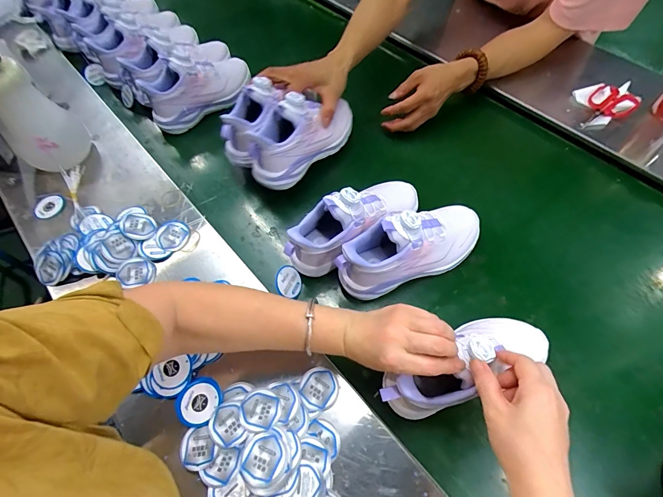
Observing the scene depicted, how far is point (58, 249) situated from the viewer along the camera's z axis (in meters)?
0.502

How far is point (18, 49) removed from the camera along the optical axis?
2.405ft

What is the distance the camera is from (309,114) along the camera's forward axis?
0.529 m

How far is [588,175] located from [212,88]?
66.8 cm

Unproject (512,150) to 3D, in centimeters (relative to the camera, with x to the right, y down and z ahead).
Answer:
(31.3, -17.0, 61.2)

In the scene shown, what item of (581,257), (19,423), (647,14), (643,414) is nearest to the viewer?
(19,423)

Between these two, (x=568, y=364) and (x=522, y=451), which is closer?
(x=522, y=451)

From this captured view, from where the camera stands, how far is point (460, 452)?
412mm

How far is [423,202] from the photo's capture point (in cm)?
57.1

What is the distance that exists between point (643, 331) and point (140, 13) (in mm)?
976

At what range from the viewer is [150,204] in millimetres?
561

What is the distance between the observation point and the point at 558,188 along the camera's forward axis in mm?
575

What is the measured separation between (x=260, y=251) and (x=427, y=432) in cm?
34.0

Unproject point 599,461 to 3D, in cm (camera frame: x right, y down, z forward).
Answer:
(30.7, 24.4, 40.5)

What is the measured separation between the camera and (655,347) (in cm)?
44.9

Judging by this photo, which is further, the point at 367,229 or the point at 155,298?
the point at 367,229

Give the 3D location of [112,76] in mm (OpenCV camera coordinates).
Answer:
(-423, -332, 680)

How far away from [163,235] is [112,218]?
0.085 metres

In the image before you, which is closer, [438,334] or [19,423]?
[19,423]

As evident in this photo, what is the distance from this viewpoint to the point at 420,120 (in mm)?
614

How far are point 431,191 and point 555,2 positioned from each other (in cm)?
39.2

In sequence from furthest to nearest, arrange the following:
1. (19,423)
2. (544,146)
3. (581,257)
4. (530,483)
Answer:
(544,146), (581,257), (530,483), (19,423)

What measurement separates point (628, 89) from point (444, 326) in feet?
2.002
